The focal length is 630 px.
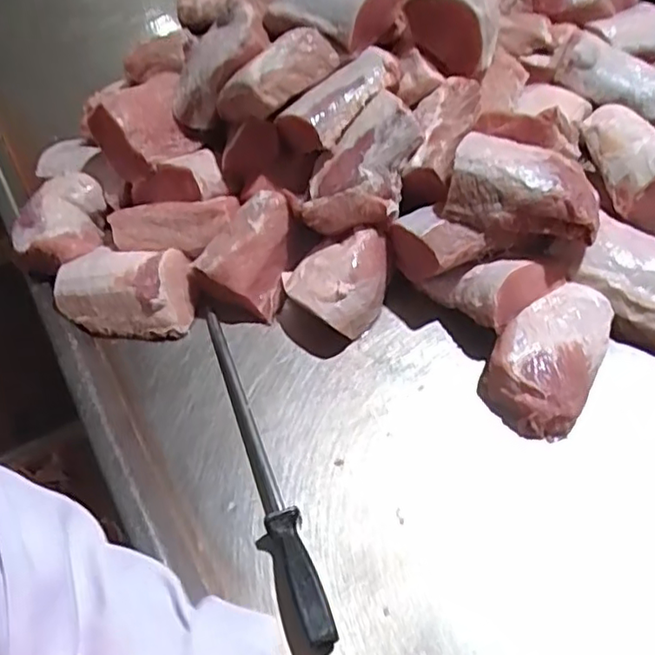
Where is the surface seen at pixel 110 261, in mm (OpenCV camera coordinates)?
(-262, -79, 761)

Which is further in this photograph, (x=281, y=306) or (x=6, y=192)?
(x=6, y=192)

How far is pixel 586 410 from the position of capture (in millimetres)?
679

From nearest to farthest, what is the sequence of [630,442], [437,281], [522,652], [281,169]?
[522,652]
[630,442]
[437,281]
[281,169]

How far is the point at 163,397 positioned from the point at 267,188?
308mm

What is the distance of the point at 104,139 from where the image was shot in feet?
2.843

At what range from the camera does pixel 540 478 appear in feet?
2.107

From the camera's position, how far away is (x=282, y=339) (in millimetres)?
756

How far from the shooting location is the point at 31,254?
0.778 metres

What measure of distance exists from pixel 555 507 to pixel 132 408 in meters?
0.473

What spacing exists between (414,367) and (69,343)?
40.8 cm

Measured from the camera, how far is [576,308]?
0.714 meters

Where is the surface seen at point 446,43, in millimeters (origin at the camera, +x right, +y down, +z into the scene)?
(166, -395, 874)

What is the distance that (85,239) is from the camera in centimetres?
78.5

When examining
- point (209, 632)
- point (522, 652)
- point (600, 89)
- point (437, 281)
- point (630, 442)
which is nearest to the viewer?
point (209, 632)

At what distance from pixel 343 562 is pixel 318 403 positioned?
0.177 m

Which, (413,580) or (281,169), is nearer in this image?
(413,580)

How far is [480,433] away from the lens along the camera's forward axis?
0.678 meters

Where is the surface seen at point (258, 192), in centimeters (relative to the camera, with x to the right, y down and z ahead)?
(-8.9, -17.5, 81.5)

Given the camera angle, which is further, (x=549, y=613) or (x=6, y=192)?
(x=6, y=192)

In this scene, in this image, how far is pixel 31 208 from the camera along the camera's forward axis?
0.816 m

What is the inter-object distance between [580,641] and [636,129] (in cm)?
58.2

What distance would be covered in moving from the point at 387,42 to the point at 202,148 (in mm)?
307
